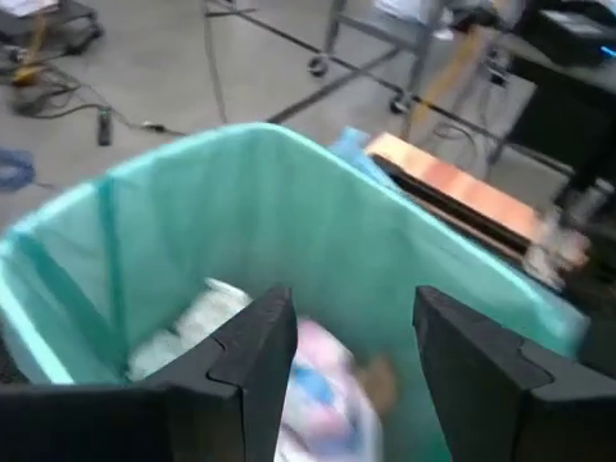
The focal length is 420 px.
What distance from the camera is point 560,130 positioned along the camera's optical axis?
214.7cm

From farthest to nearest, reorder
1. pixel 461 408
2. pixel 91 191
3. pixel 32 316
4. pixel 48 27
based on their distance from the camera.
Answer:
pixel 48 27 > pixel 91 191 > pixel 32 316 > pixel 461 408

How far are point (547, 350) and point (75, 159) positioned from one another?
2114 mm

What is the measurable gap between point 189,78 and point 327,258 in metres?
2.481

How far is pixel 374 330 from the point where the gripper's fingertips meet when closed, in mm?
189

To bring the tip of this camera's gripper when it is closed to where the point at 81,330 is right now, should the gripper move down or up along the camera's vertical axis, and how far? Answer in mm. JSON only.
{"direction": "down", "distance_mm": 35}

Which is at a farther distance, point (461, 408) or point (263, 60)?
point (263, 60)

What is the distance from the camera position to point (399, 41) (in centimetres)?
230.4

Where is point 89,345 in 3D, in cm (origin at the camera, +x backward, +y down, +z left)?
(-24.3, 6.7, 12.7)

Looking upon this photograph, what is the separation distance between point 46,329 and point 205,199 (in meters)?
0.122

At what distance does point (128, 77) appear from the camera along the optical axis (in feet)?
7.852

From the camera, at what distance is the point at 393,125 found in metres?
2.428

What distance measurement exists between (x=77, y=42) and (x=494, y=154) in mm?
2527

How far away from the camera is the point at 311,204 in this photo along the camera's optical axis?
10.97 inches

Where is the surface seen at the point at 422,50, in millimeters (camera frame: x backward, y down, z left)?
(-2256, -985, -629)

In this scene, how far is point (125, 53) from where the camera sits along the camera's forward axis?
8.473 ft

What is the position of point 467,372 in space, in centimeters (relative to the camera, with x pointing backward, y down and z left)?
(-7.5, 2.6, -2.9)

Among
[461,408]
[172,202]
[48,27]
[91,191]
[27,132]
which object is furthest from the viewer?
[48,27]

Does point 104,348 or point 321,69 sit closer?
point 104,348

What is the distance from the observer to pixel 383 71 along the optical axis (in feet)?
9.461

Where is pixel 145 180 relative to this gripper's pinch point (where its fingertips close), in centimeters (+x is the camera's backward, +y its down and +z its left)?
(-12.4, -4.8, 10.3)

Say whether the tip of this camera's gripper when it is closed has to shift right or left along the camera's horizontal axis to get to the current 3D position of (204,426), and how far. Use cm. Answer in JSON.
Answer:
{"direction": "left", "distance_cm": 2.5}

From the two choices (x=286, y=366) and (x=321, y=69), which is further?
(x=321, y=69)

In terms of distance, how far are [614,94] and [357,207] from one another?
2.331 ft

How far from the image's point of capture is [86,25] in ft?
8.803

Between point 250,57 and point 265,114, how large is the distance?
0.698 metres

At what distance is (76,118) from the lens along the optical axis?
2060mm
